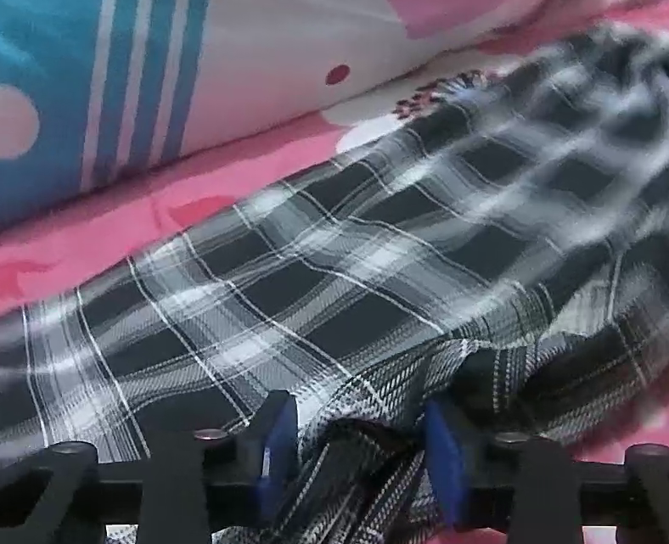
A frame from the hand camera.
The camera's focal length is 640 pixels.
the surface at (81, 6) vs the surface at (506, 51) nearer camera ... the surface at (81, 6)
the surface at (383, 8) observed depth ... 471 mm
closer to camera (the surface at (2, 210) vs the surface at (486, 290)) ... the surface at (486, 290)
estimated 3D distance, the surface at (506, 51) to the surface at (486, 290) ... 422 mm
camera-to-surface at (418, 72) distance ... 552 mm
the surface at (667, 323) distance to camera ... 167 mm
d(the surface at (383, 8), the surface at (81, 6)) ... 230 mm
